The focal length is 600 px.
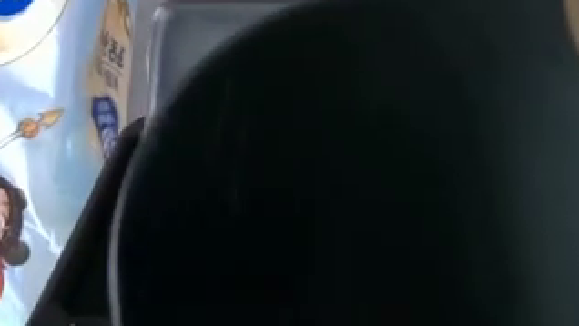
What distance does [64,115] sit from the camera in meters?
0.152

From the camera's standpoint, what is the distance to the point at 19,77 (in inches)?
5.72

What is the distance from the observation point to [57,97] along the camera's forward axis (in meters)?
0.150

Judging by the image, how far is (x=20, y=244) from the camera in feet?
0.453

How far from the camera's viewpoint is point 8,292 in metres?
0.134

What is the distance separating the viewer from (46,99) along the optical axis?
148mm

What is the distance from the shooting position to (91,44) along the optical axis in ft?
0.535

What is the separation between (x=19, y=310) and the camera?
0.437 ft

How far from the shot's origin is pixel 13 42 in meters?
0.147
